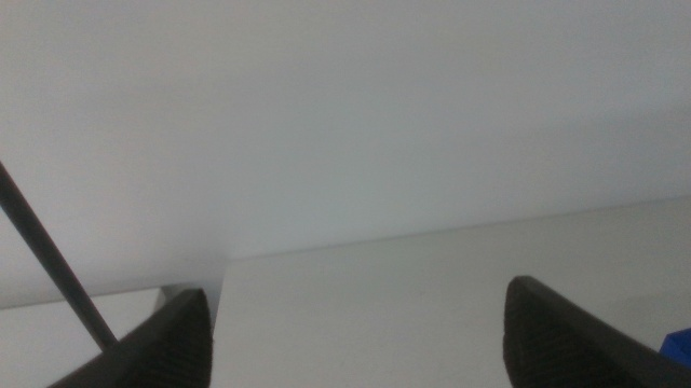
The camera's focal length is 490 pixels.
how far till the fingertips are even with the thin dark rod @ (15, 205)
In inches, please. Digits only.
9.5
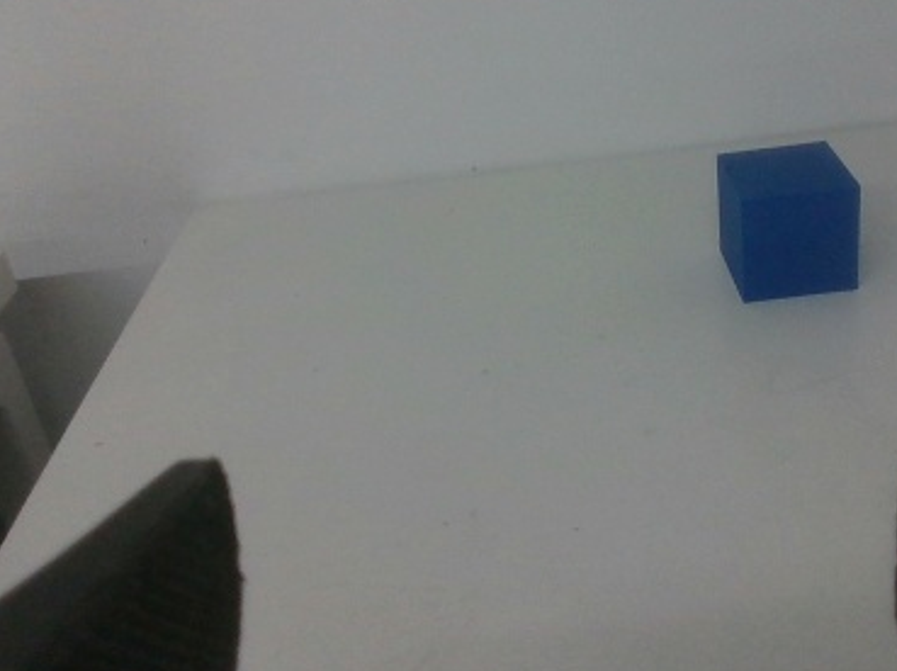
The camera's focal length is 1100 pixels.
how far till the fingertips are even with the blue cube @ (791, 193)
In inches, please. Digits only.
13.2
